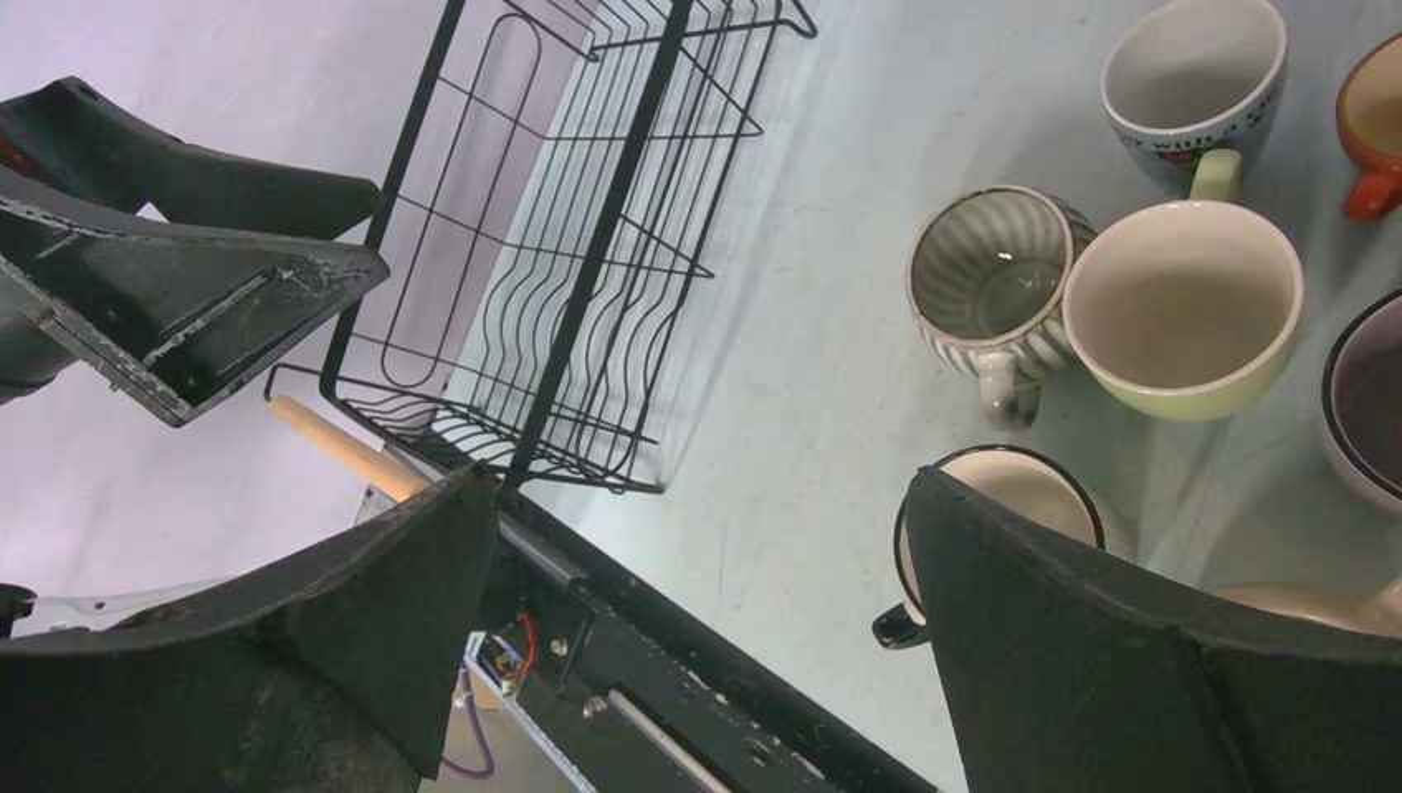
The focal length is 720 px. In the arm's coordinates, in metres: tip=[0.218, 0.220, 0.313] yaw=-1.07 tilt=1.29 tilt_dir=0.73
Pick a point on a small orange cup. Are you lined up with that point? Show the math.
Small orange cup: pixel (1369, 94)
Spot straight below the gripper: (1058, 569)
Error right in the picture: about 0.162 m
Error up in the picture: about 0.186 m
Picture right, in the arm's axes = (cos(yaw), sin(yaw)) = (cos(-1.07), sin(-1.07)) = (0.480, -0.877)
Picture up, in the arm's axes = (-sin(yaw), cos(yaw)) = (0.877, 0.480)
Move = error right * picture right + error up * picture up = 0.162 * (0.480, -0.877) + 0.186 * (0.877, 0.480) = (0.241, -0.053) m
Target = tip + move = (0.218, 0.220) + (0.241, -0.053) = (0.459, 0.167) m
Length of the move = sqrt(0.241^2 + (-0.053)^2) = 0.247 m
Lined up (within 0.02 m)? 0.247 >= 0.02, so no
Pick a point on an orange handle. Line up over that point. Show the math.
Orange handle: pixel (1359, 210)
Spot straight below the gripper: (1058, 569)
Error right in the picture: about 0.149 m
Error up in the picture: about 0.137 m
Picture right, in the arm's axes = (cos(yaw), sin(yaw)) = (cos(-1.07), sin(-1.07)) = (0.480, -0.877)
Picture up, in the arm's axes = (-sin(yaw), cos(yaw)) = (0.877, 0.480)
Move = error right * picture right + error up * picture up = 0.149 * (0.480, -0.877) + 0.137 * (0.877, 0.480) = (0.192, -0.065) m
Target = tip + move = (0.218, 0.220) + (0.192, -0.065) = (0.410, 0.155) m
Length of the move = sqrt(0.192^2 + (-0.065)^2) = 0.203 m
Lined up before moving (within 0.02 m)? 0.203 >= 0.02, so no
